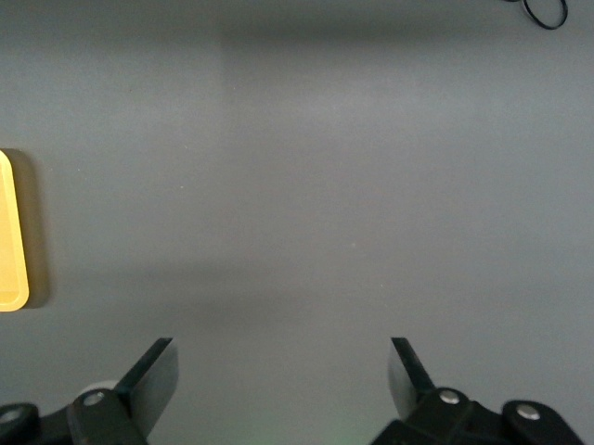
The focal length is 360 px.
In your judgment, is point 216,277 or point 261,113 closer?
point 261,113

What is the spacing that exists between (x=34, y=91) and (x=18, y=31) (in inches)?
3.34

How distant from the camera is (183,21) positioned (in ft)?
1.730

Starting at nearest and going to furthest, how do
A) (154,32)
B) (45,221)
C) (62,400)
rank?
(154,32) → (45,221) → (62,400)

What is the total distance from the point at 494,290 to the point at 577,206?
0.192 metres

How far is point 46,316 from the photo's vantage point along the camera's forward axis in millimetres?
609

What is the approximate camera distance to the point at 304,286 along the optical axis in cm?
60.5

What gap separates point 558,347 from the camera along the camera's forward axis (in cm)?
63.2

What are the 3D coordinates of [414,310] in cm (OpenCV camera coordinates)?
(19.7, 14.8, 61.6)

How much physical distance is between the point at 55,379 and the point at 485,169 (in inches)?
32.28

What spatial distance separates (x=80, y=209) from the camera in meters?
0.576

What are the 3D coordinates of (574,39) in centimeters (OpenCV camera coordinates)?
(41.6, -27.9, 53.9)

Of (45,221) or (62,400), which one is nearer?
(45,221)

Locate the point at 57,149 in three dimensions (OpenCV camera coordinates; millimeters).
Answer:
(-380, -117, 558)

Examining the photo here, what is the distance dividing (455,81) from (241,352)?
565 mm

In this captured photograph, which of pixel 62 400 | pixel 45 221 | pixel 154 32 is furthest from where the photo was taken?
pixel 62 400

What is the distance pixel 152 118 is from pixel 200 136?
7.9 cm

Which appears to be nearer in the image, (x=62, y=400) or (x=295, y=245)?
(x=295, y=245)

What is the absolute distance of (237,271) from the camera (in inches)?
23.56

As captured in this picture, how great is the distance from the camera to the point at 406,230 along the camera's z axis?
0.589 meters

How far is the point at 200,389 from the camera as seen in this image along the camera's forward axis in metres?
0.638

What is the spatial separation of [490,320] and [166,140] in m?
0.620

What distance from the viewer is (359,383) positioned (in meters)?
0.639
